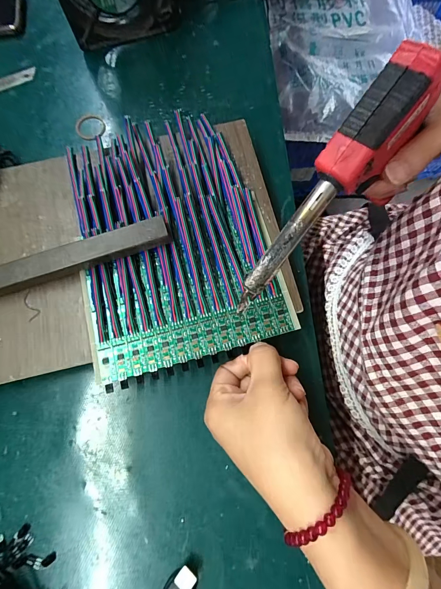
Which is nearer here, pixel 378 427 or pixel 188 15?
pixel 378 427

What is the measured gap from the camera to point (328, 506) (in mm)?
158

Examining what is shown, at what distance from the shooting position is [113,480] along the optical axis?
0.805 ft

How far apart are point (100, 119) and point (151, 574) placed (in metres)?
0.432

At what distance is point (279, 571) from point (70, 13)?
57.2 centimetres

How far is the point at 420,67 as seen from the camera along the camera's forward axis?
16.3 centimetres

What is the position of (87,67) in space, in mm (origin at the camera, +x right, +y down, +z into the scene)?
(-161, -273, 365)

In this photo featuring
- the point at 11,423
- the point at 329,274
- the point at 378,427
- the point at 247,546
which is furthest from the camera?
the point at 329,274

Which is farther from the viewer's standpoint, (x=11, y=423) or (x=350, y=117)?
(x=11, y=423)

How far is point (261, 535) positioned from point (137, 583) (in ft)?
0.322

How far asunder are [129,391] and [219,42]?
1.354 feet

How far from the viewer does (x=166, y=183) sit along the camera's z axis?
0.267m

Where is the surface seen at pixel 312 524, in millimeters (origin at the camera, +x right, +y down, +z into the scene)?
(48, 119, 156)

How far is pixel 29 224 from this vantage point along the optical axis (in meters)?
0.274

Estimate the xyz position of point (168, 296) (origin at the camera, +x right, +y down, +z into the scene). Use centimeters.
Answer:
(-4.3, 0.1, 25.2)

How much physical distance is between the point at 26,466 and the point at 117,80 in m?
0.410

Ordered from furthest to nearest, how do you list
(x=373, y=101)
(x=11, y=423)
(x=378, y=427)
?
(x=378, y=427) > (x=11, y=423) > (x=373, y=101)

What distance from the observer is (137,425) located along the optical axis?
0.256 metres

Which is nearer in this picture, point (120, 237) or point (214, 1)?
point (120, 237)

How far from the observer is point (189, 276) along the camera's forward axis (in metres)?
0.256

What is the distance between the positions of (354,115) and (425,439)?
0.235 meters

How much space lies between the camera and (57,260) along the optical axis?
242mm

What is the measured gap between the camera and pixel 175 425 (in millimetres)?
255
